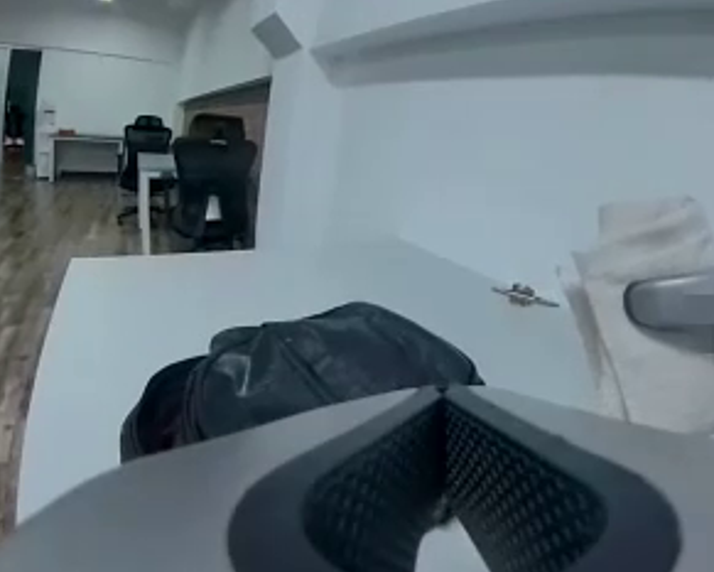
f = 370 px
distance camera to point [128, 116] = 4.905 m
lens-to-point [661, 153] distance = 0.574 m
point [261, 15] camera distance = 1.527 m
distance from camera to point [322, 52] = 1.499 m
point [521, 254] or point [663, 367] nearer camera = point [663, 367]
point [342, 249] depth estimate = 1.161 m
